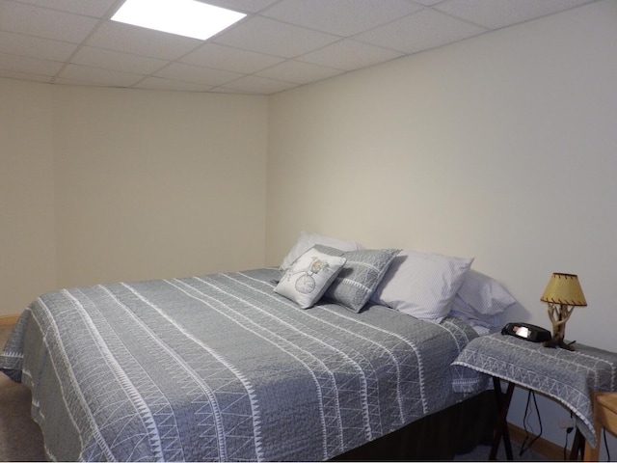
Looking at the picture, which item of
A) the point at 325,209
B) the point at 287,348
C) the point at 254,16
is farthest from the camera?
the point at 325,209

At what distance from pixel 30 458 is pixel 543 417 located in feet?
8.43

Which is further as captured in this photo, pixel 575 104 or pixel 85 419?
pixel 575 104

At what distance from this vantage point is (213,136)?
465cm

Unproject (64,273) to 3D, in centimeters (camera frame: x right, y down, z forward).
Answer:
(-222, 38, 429)

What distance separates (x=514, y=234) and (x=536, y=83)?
80 cm

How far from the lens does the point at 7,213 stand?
160 inches

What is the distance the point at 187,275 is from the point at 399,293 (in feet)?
8.75

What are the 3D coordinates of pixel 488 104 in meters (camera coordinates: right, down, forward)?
(1.02, -0.72, 2.67)

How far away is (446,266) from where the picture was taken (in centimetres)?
264

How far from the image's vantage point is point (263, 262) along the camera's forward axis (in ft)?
16.4

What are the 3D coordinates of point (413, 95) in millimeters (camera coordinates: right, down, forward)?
(691, -902, 3121)

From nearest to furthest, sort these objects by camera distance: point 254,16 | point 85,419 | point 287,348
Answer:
1. point 85,419
2. point 287,348
3. point 254,16

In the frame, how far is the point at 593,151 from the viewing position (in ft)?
7.32

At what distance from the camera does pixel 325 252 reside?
3117 millimetres

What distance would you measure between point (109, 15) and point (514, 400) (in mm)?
2982

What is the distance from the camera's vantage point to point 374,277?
8.97 ft

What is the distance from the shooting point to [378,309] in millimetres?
2693

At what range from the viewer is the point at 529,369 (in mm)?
1948

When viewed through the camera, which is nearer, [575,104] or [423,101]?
[575,104]

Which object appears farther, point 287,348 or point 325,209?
point 325,209

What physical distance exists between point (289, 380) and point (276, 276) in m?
1.69

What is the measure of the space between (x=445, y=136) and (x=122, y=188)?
116 inches
